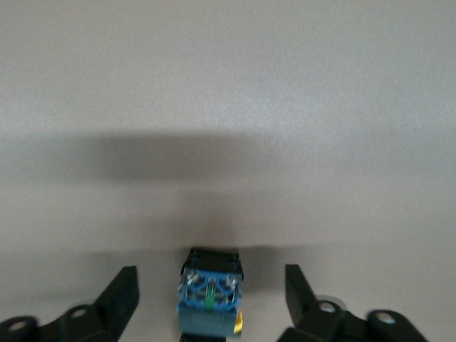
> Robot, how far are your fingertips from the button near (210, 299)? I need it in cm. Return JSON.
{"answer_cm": 2.0}
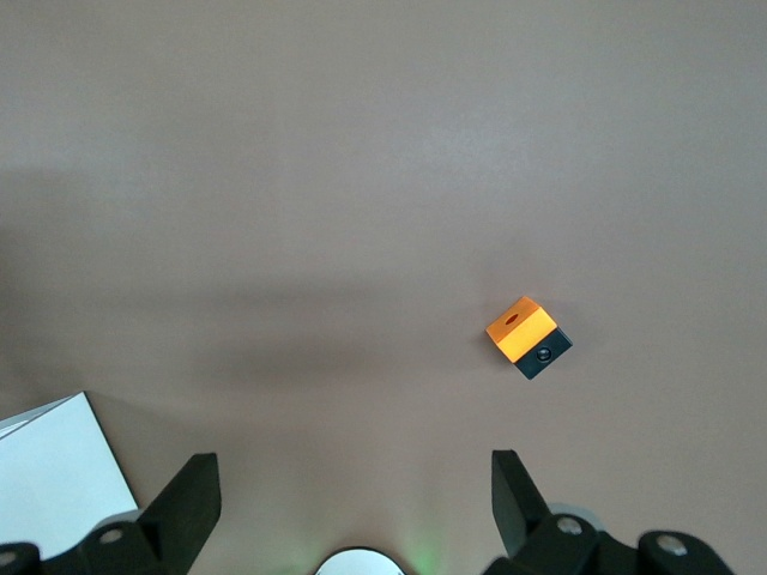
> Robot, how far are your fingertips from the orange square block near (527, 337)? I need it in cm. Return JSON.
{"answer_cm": 44.1}
